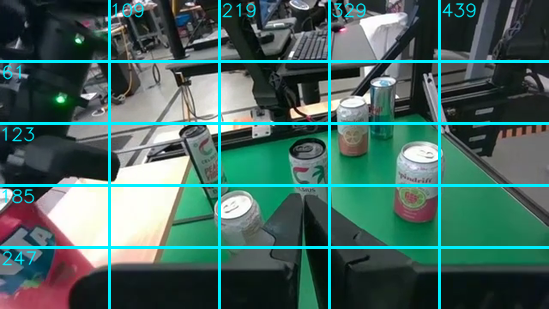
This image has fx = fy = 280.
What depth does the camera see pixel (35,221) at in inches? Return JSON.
{"value_in": 9.4}
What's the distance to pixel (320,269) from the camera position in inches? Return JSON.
{"value_in": 3.2}
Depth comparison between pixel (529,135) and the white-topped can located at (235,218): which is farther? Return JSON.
{"value": "pixel (529,135)"}
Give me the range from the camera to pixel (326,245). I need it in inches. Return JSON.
{"value_in": 2.9}
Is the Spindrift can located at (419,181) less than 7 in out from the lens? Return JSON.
{"value": false}
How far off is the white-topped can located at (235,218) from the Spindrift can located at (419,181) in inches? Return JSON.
{"value_in": 10.4}
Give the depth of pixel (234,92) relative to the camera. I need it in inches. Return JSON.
{"value_in": 131.3}
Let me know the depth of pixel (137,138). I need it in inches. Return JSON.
{"value_in": 113.7}
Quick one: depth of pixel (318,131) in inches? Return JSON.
{"value_in": 29.1}
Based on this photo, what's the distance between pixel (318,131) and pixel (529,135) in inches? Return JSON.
{"value_in": 76.2}
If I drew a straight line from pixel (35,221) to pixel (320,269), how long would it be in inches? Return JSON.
{"value_in": 10.8}
